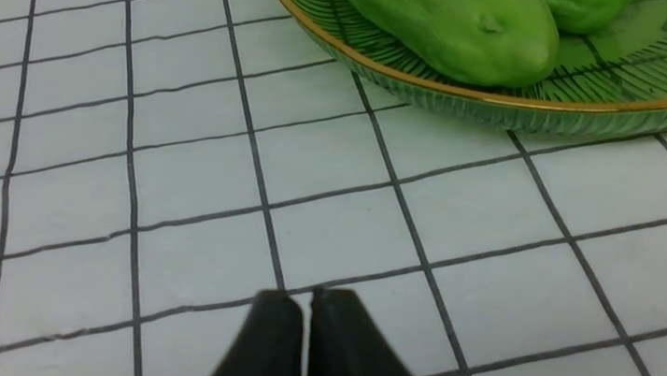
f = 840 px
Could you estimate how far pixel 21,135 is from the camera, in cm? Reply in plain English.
The distance from the camera to pixel 21,135 is 34.2 cm.
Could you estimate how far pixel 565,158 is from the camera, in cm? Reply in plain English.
The distance from the camera to pixel 565,158 is 31.1 cm.
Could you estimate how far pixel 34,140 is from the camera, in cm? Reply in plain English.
The distance from the camera to pixel 34,140 is 33.8 cm.
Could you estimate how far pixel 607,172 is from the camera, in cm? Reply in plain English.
The distance from the camera to pixel 607,172 is 30.4 cm.
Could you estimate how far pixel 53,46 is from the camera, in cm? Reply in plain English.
The distance from the camera to pixel 53,46 is 38.6 cm.
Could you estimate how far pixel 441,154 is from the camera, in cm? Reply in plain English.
The distance from the camera to pixel 441,154 is 31.7 cm.
